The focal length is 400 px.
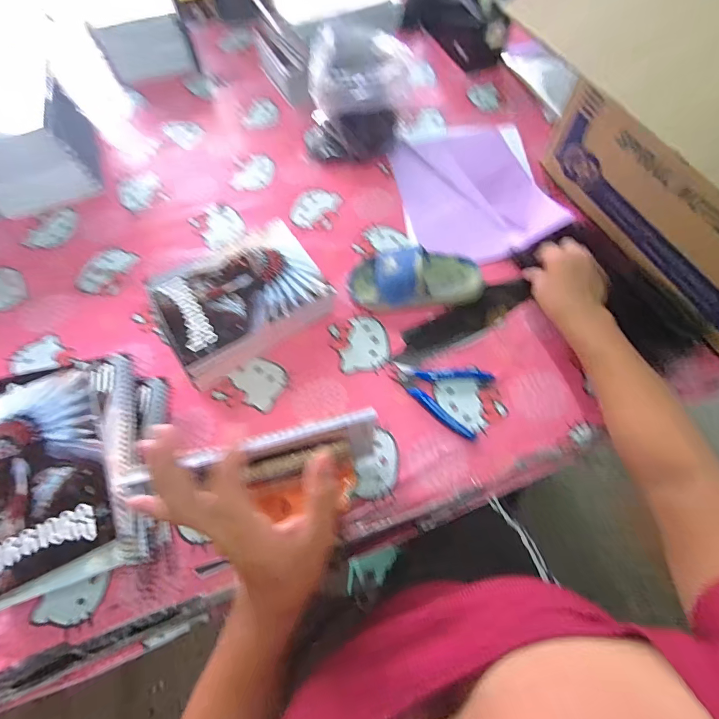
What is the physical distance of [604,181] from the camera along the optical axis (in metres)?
0.550

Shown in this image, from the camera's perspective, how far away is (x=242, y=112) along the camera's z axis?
735 millimetres

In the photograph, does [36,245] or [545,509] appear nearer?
[36,245]

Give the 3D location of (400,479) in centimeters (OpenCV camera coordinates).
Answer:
(4.5, 13.2, 43.9)

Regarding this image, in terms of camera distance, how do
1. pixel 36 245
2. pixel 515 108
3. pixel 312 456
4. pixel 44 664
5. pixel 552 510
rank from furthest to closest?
1. pixel 552 510
2. pixel 515 108
3. pixel 36 245
4. pixel 44 664
5. pixel 312 456

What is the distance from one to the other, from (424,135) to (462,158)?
3.37 inches

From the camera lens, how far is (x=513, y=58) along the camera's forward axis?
79.6 cm

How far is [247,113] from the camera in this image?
0.718 metres

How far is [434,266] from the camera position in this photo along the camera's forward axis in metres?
0.554

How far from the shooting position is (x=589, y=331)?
0.426 meters

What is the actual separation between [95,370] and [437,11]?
0.876 m

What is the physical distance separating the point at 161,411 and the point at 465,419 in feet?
1.163

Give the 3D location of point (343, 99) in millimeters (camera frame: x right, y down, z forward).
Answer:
(-23, -374, 571)

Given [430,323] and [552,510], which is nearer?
[430,323]

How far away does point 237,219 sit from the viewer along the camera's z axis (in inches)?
24.15

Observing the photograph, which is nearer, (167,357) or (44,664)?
(44,664)

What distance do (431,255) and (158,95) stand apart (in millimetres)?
644

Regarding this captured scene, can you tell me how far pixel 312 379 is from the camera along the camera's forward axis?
1.636ft

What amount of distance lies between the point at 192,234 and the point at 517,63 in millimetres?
728

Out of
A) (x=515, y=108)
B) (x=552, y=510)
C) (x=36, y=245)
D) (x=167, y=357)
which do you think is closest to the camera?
(x=167, y=357)

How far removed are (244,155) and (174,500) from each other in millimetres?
625

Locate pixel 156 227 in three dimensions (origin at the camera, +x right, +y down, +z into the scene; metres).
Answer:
(-0.316, -0.205, 0.618)

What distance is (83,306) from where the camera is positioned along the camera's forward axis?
1.821 feet
